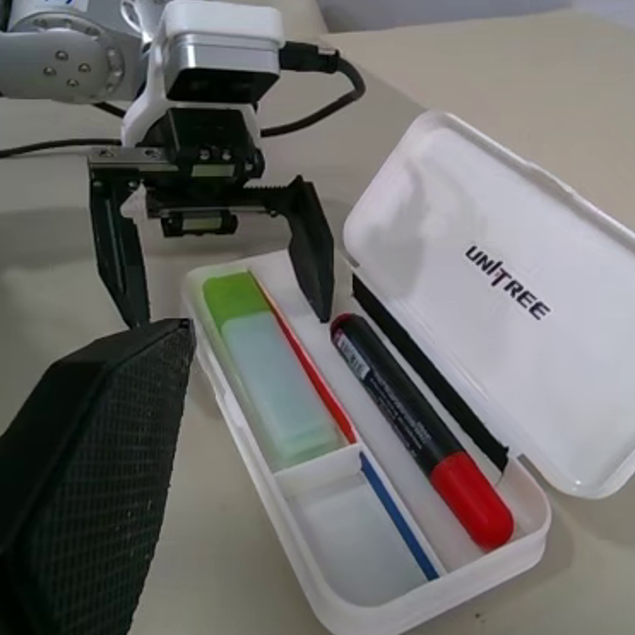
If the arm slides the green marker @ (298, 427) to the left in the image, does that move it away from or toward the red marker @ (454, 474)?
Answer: Away from
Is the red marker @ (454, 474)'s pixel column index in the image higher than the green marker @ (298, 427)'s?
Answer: Yes
